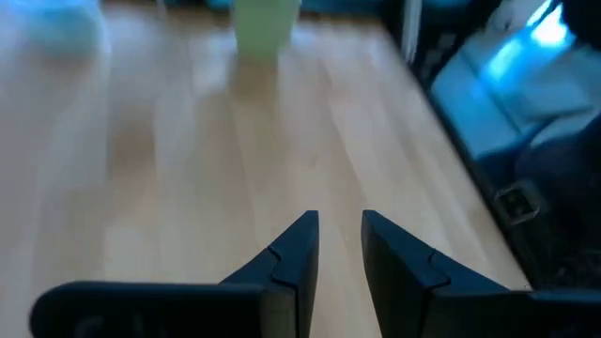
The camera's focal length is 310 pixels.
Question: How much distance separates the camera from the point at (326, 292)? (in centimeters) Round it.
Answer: It's about 31 cm away.

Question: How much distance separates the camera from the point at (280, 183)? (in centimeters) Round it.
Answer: That's 36 cm.

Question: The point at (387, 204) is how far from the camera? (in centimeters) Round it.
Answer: About 39 cm from the camera.

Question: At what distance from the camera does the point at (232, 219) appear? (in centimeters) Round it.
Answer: I'd say 32 cm.

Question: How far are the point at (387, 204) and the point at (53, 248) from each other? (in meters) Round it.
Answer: My estimate is 0.35 m.

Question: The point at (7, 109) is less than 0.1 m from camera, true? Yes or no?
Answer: no

